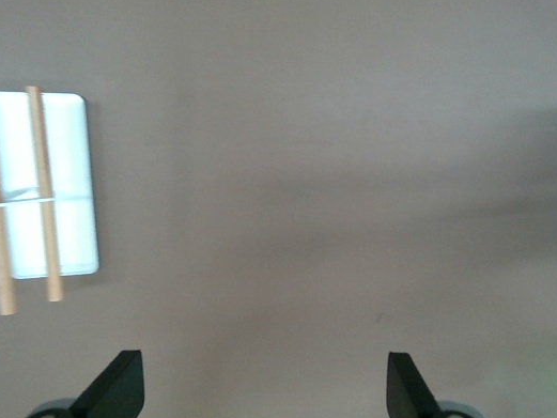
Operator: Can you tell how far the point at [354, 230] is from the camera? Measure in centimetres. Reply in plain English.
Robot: The estimated depth of the point at [354, 230] from the camera is 68.3 cm.
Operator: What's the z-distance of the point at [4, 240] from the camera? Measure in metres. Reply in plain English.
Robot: Looking through the camera, the point at [4, 240] is about 0.442 m away.
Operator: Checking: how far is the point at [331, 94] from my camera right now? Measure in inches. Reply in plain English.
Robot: The point at [331, 94] sits 25.2 in from the camera.
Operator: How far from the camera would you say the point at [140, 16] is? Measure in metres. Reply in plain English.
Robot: In camera coordinates, the point at [140, 16] has a depth of 0.559 m.
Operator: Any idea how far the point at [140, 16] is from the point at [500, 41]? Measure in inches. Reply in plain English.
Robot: The estimated distance from the point at [500, 41] to the point at [140, 16] is 23.0 in.
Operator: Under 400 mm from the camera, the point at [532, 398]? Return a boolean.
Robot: False
